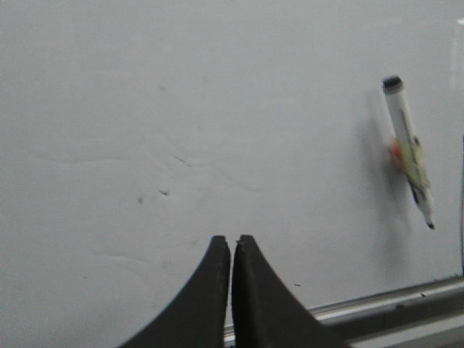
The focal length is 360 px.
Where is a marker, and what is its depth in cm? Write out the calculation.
Pixel: (408, 151)
Opposite edges: (392, 76), (420, 210)
Size in pixels = √((420 - 392)² + (210 - 76)²) = 137 px
True size ≈ 12.0 cm
Distance from the camera = focal length · true size / size in pixels = 360 · 12.0 / 137 = 31.5 cm
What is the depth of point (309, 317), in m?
0.072
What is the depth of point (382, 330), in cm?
36.1
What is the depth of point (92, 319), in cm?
26.1
